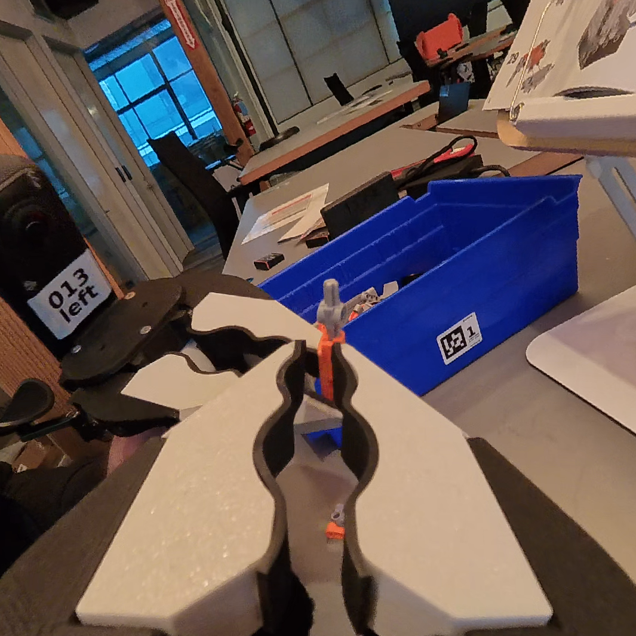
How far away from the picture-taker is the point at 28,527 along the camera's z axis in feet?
1.05

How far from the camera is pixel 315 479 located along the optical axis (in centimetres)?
37.5

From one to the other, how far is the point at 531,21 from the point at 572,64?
113 mm

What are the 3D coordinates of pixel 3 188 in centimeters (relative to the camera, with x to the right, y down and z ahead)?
(-12.2, -4.8, 19.8)

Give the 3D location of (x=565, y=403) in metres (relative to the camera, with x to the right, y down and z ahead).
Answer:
(0.175, 0.063, 0.332)

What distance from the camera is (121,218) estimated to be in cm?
483.6

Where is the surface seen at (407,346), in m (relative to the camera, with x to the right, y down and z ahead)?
(0.072, 0.027, 0.383)

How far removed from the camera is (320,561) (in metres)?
0.30

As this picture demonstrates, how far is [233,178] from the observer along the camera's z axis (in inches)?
175.78

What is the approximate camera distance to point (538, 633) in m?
0.06

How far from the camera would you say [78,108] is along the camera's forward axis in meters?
4.97

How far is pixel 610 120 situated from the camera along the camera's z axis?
9.75 inches

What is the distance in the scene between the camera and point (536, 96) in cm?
34.0
